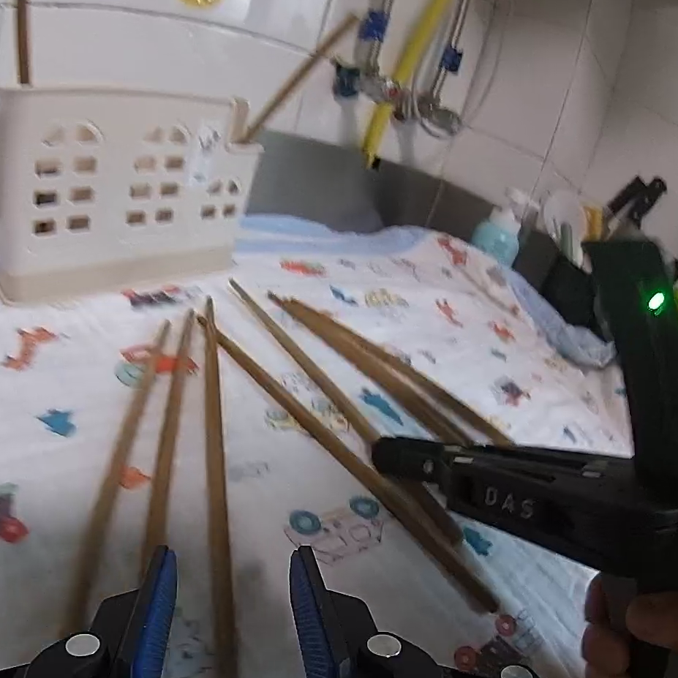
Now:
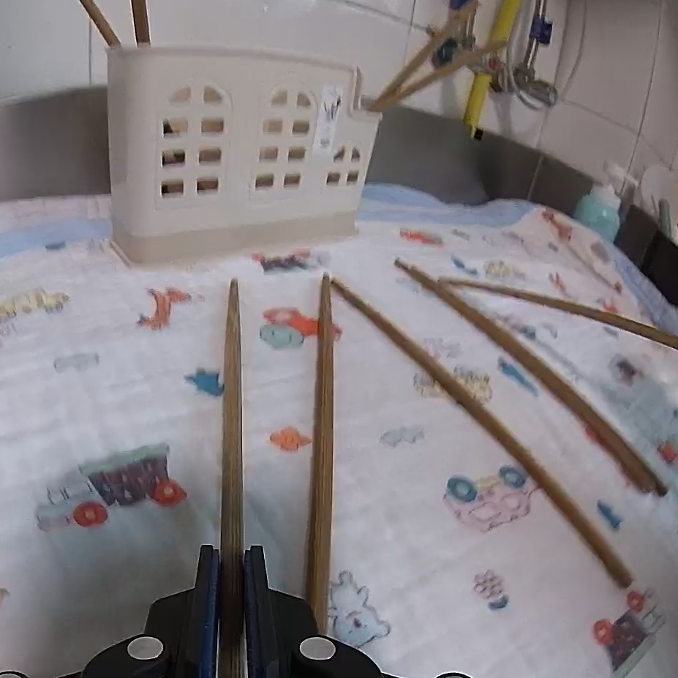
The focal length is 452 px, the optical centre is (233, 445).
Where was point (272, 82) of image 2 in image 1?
[146, 119]
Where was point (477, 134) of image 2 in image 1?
[375, 163]
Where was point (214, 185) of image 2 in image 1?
[86, 223]
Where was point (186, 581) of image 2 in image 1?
[25, 612]
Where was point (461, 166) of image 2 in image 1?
[357, 195]
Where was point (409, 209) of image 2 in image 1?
[295, 239]
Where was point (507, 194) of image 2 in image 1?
[404, 221]
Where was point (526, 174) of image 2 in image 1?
[425, 201]
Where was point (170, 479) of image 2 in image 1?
[13, 517]
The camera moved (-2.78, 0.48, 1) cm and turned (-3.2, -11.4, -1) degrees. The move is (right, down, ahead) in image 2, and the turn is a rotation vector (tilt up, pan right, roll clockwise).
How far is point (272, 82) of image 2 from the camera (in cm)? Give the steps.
In image 1: (146, 119)
Lens distortion: too large to triangulate
Estimated depth ≈ 19.8 cm
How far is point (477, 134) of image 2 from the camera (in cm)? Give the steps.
In image 1: (375, 163)
Lens distortion: too large to triangulate
Estimated depth ≈ 40.6 cm
